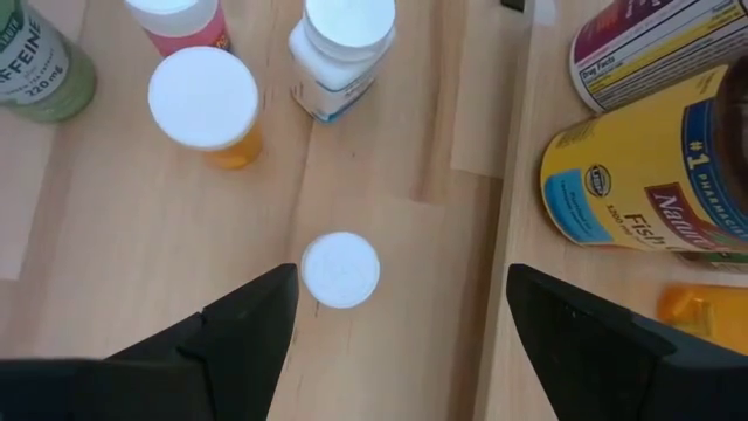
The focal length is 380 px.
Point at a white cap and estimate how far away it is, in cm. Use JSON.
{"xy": [203, 87], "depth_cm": 16.1}
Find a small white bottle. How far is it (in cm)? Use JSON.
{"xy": [341, 39], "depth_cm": 16.0}
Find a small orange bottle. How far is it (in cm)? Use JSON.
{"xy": [703, 309], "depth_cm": 20.5}
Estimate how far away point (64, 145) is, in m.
0.209
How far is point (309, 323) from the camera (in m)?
0.227
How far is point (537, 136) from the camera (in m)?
0.216
